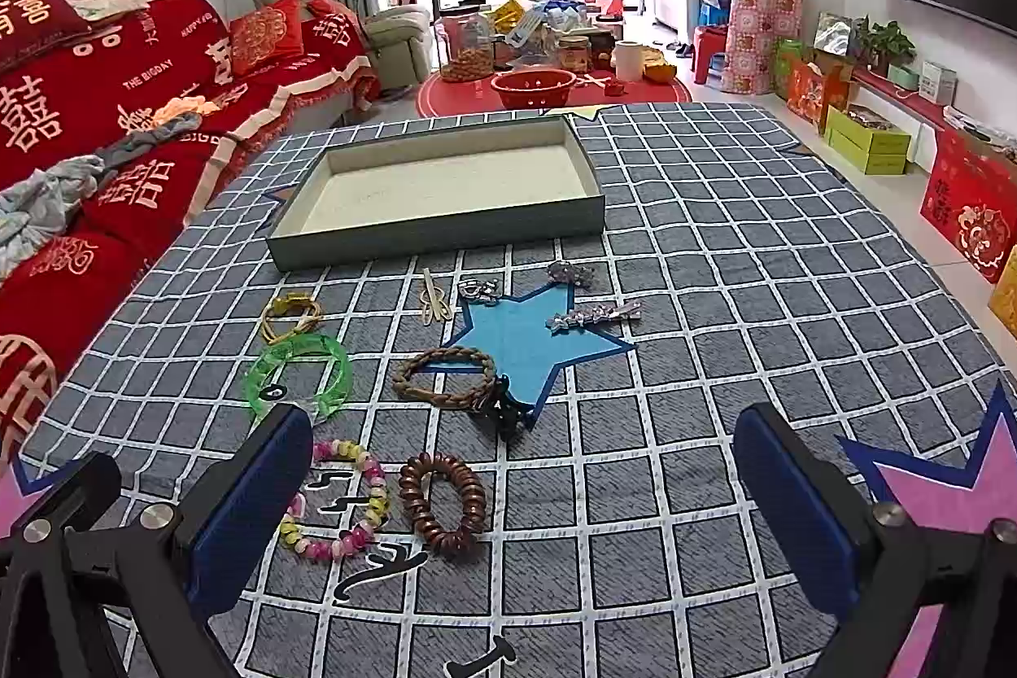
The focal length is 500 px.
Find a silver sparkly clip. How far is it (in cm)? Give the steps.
Position in the image: (586, 314)
Edges: (546, 323), (640, 308)
Span in the image = √((640 − 546)² + (323 − 308)²) = 95 px
Real span ≈ 6.3 cm
Distance from the camera = focal length × real span ÷ span in the image = 500 × 6.3 ÷ 95 = 33.2 cm
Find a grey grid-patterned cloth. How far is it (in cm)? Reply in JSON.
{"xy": [654, 615], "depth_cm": 17.0}
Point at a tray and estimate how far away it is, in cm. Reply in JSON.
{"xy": [495, 182], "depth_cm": 50.2}
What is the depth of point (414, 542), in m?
0.21
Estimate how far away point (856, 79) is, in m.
1.84
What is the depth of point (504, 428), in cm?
25.9
